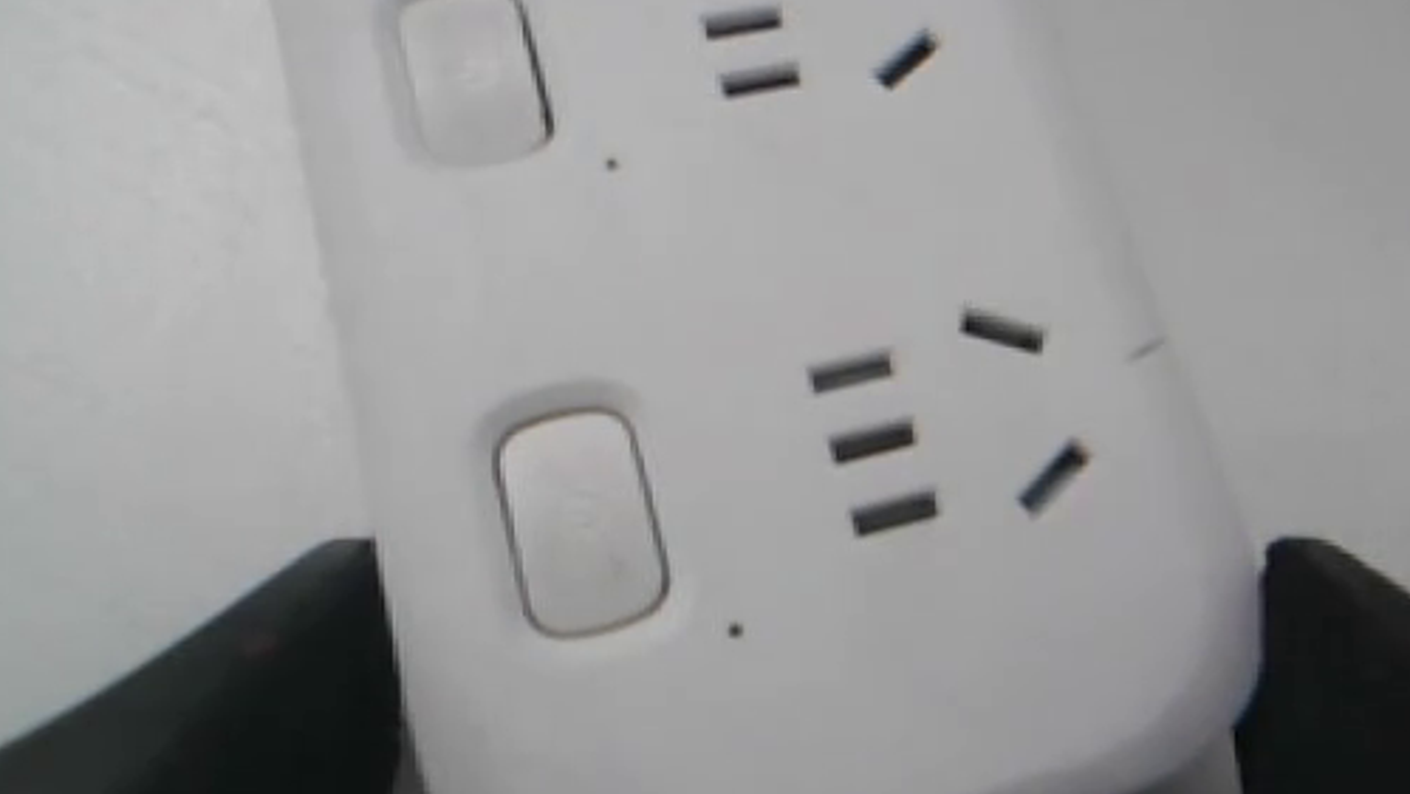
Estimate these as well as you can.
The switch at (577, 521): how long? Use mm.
16
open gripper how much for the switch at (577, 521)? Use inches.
0.4
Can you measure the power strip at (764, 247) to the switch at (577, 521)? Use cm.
2.5
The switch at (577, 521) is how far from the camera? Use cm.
9.9
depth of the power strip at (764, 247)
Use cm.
10.8
